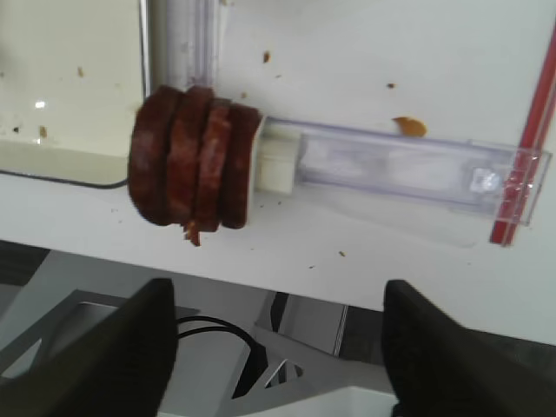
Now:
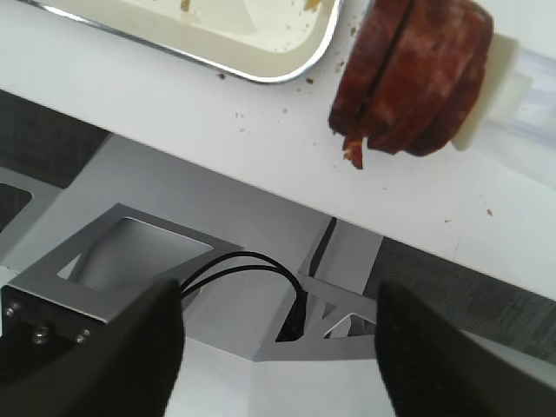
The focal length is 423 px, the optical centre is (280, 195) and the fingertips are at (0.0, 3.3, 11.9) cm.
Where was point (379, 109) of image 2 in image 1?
[172, 205]
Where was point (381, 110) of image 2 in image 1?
[174, 205]
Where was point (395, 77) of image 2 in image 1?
[174, 180]
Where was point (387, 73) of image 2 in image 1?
[167, 178]
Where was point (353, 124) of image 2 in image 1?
[168, 217]
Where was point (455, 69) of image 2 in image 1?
[216, 166]
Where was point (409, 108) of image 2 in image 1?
[196, 200]
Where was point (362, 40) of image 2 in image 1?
[132, 161]
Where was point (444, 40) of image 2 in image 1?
[204, 146]
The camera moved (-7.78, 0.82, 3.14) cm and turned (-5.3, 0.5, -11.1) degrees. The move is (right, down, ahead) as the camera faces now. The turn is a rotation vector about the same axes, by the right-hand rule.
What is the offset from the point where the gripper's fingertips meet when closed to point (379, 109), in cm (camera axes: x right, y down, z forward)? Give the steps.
In image 1: (172, 205)
Lens distortion: small
Corrected for the turn = (172, 205) rotated by (5.3, -0.5, 11.1) degrees = (171, 145)
Disparity in x = 171 - 379 = -208 px
Pixels from centre = 171 - 280 = -109 px
Depth = (focal length × move right - pixels from centre × move ahead) / disparity = (423 × (-7.78) - (-109) × 3.14) / (-208) = (-3290.94 - (-342.26)) / (-208) = -2948.68 / (-208) = 14.2 cm
Right of the camera = (x - centre x) × depth / focal length = (379 - 280) × 14.2 / 423 = 3.3 cm
Down from the camera = (y - centre y) × depth / focal length = (109 - 195) × 14.2 / 423 = -2.9 cm
Offset = (right, down, depth) - fingertips = (3.3, -2.9, 14.2) - (0.0, 3.3, 11.9) = (3.3, -6.2, 2.3) cm
If I closed now, would that point be between the fingertips? no
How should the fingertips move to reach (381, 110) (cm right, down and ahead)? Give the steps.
In image 1: (174, 205)
Lens distortion: small
Corrected for the turn = (174, 205) rotated by (5.3, -0.5, 11.1) degrees = (173, 145)
Disparity in x = 173 - 381 = -208 px
Pixels from centre = 173 - 280 = -107 px
Depth = (focal length × move right - pixels from centre × move ahead) / disparity = (423 × (-7.78) - (-107) × 3.14) / (-208) = (-3290.94 - (-335.98)) / (-208) = -2954.96 / (-208) = 14.2 cm
Right of the camera = (x - centre x) × depth / focal length = (381 - 280) × 14.2 / 423 = 3.4 cm
Down from the camera = (y - centre y) × depth / focal length = (110 - 195) × 14.2 / 423 = -2.9 cm
Offset = (right, down, depth) - fingertips = (3.4, -2.9, 14.2) - (0.0, 3.3, 11.9) = (3.4, -6.2, 2.3) cm
If I closed now, would that point be between the fingertips? no
